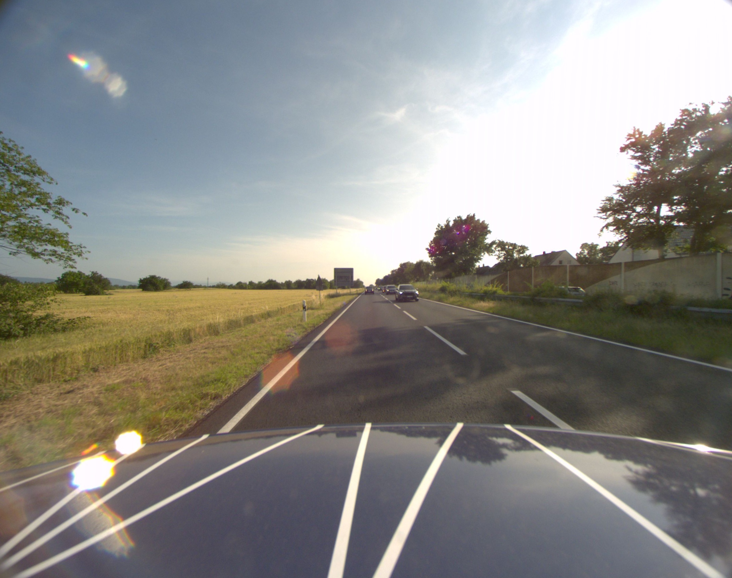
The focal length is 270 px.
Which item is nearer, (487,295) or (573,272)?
(487,295)

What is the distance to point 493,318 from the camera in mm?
12117

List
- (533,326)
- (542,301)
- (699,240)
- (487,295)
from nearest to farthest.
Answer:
(533,326), (542,301), (487,295), (699,240)

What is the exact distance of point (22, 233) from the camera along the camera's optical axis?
31.7 feet

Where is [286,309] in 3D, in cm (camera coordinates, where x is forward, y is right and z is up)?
(2215, -642, -164)

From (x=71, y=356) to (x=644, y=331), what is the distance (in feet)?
45.5

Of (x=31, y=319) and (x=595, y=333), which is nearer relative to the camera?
(x=595, y=333)

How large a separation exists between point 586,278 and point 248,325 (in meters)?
29.9

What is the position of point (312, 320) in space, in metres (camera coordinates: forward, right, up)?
(13.15, -2.59, -1.53)

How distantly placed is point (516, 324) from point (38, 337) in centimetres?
1709

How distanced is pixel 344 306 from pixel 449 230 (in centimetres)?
5207

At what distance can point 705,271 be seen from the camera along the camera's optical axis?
16.7 meters

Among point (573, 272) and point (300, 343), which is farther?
point (573, 272)

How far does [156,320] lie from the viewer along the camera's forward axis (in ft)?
49.1

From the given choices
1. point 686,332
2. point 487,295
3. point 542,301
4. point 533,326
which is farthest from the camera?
point 487,295

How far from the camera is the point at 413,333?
29.8 feet

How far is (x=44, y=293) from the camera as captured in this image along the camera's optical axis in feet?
35.2

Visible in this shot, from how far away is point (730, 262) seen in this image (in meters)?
15.5

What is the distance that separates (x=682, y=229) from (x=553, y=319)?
2398 cm

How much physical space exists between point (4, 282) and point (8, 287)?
5.50ft

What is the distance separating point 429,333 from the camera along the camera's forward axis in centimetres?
896

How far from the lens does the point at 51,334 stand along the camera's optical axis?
32.8 feet

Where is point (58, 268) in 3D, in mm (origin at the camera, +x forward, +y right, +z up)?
(9698, -10847, 745)
